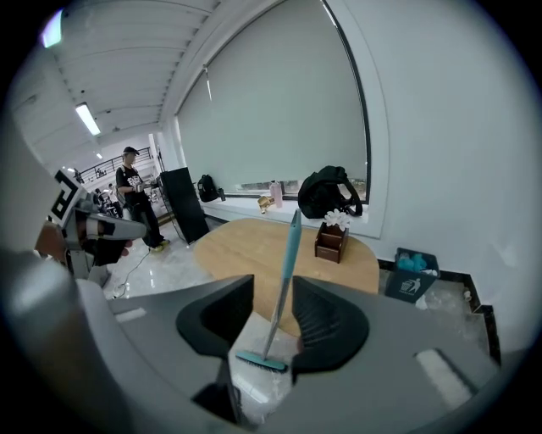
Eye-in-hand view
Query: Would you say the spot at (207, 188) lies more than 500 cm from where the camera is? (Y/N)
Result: N.
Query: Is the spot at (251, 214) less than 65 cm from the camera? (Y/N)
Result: N.
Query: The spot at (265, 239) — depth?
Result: 68.1 cm.
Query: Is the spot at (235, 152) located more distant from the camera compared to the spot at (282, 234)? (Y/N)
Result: Y.
